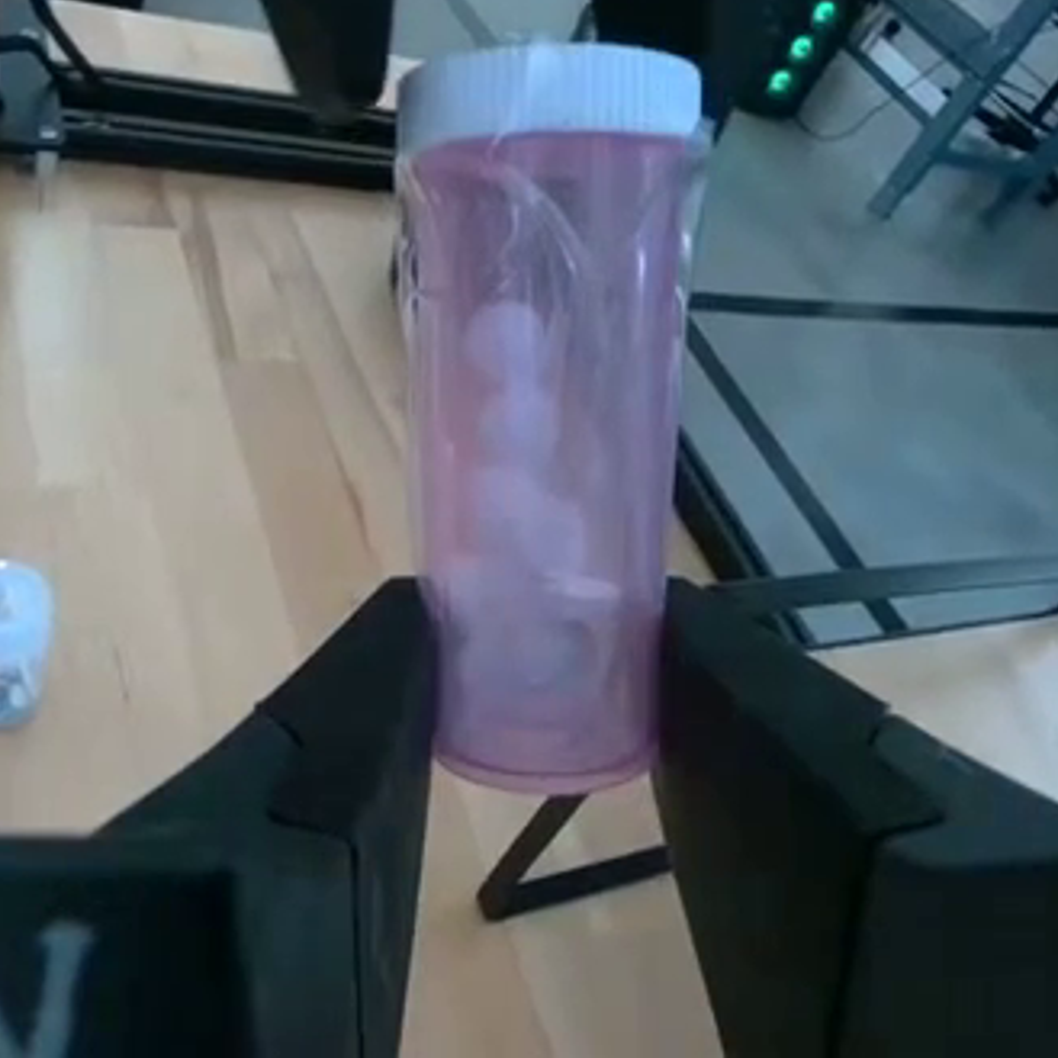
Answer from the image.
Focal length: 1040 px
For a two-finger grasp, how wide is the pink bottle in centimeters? 2.3 cm.
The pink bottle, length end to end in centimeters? 6.4 cm.
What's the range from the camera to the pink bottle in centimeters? 8.2 cm.
